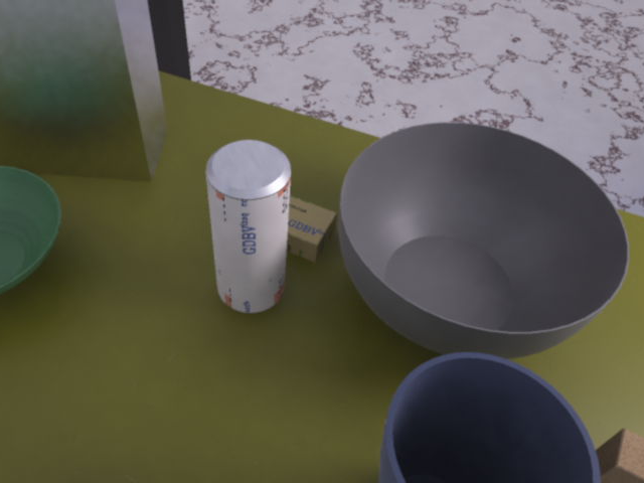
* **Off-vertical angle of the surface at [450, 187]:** 33 degrees
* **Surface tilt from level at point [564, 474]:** 84 degrees
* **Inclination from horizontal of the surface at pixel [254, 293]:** 90 degrees
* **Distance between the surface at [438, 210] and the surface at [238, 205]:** 0.217 meters
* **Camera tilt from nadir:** 40 degrees
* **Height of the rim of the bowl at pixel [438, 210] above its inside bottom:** 0.086 meters
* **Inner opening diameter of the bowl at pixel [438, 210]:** 0.190 meters
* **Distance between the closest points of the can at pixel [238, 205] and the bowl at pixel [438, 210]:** 0.036 meters
